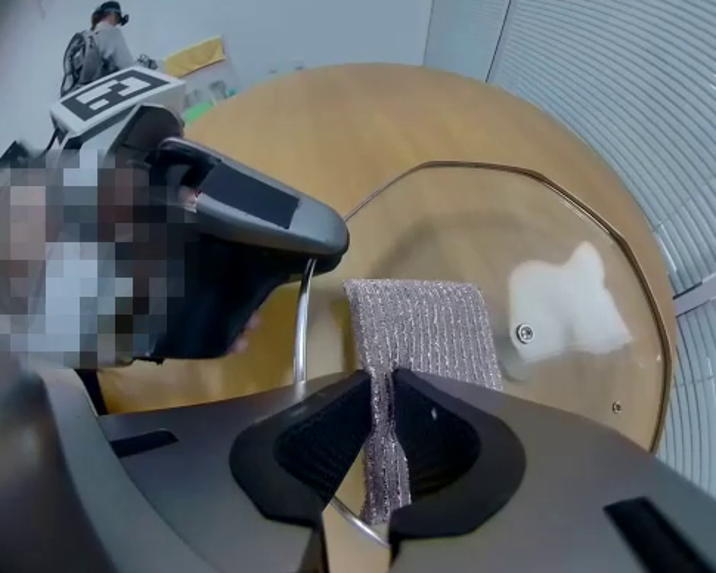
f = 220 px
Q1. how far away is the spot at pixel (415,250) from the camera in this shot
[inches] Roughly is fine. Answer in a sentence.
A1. The distance from the camera to the spot at pixel (415,250) is 8in.

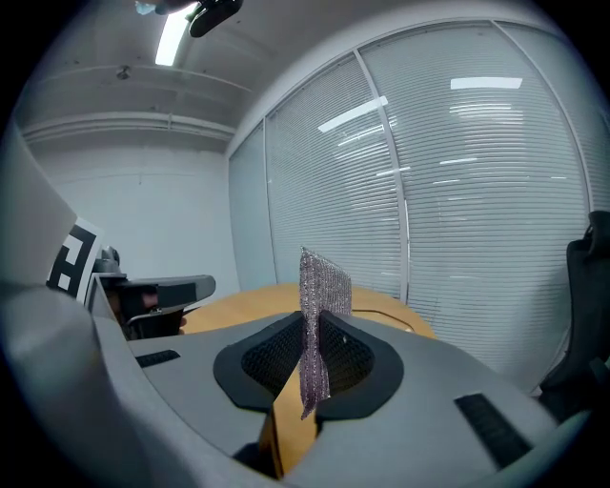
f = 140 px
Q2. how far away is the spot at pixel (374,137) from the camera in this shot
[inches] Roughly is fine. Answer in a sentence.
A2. The distance from the camera to the spot at pixel (374,137) is 25in.

